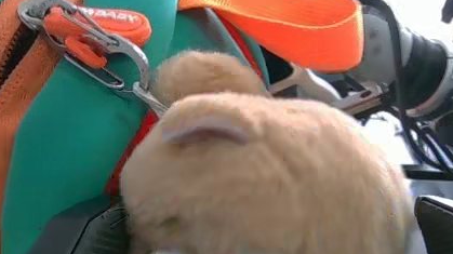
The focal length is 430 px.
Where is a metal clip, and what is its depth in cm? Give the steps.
Position in the image: (34, 10)
Edges: (24, 1), (149, 84)
Apparent span = sqrt((149 - 24)**2 + (84 - 1)**2) = 150 px
Physical span ~ 3.6 cm
Distance = focal length * physical span / apparent span = 430 * 3.6 / 150 = 10.3 cm
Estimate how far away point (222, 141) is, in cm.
8.6
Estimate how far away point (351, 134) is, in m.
0.090
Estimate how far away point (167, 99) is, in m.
0.106
